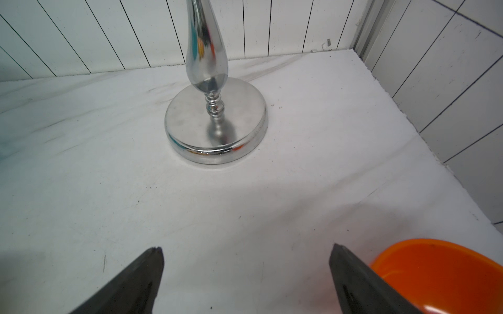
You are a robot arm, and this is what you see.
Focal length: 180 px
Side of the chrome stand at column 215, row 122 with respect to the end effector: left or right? Left
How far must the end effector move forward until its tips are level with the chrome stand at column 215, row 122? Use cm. 16.3cm
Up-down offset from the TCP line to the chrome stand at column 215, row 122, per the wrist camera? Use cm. Up by 2.2cm
